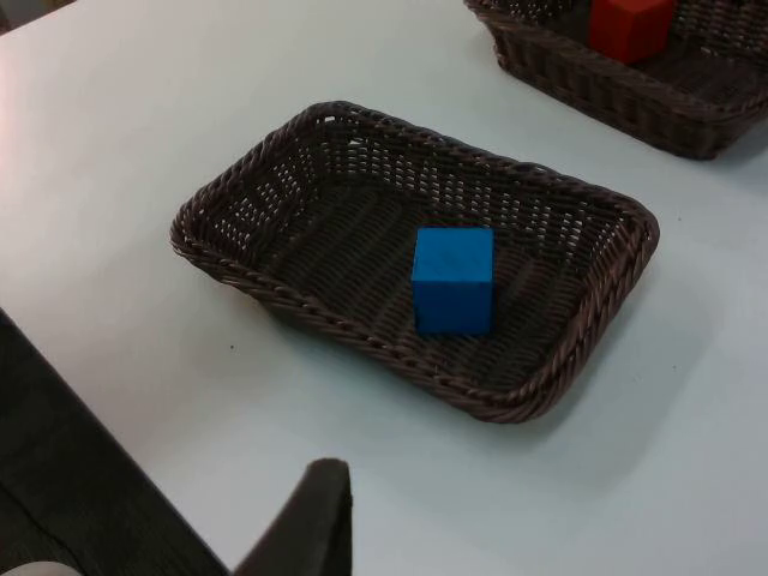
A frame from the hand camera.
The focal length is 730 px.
[INFO] estimated width of the blue cube at x=451, y=279: 48 mm
[INFO] distance camera to the red cube at x=628, y=29: 628 mm
